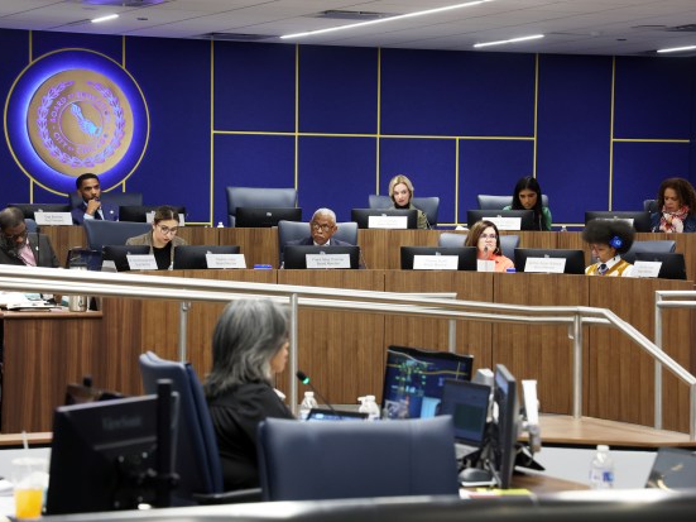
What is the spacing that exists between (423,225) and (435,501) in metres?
12.9

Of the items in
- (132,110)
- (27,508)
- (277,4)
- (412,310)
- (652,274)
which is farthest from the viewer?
(132,110)

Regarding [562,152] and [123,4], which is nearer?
[123,4]

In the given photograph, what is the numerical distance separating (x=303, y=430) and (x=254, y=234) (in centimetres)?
929

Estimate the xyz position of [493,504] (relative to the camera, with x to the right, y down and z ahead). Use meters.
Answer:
(0.14, 0.24, 1.78)

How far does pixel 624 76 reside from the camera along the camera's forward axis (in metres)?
21.7

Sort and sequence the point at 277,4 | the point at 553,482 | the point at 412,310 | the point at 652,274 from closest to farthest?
the point at 553,482 < the point at 412,310 < the point at 652,274 < the point at 277,4

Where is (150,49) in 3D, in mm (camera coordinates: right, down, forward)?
(-2113, -2262, 19530)

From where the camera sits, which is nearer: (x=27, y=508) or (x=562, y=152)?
(x=27, y=508)

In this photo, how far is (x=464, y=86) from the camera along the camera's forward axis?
21.1 m

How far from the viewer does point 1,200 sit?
1860 cm

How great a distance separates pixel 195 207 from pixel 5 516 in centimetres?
1521

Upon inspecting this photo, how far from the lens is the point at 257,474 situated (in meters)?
5.31

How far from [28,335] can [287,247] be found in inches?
100.0

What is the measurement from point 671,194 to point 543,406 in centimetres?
390

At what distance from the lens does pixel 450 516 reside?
5.77 ft

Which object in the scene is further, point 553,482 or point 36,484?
point 553,482

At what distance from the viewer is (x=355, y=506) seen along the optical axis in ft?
5.80

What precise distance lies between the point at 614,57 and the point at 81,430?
1828 cm

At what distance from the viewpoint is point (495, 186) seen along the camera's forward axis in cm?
2125

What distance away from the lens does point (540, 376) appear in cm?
1050

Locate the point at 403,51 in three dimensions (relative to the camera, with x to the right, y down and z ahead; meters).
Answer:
(0.63, -2.39, 20.76)

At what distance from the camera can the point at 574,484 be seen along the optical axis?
17.9 ft
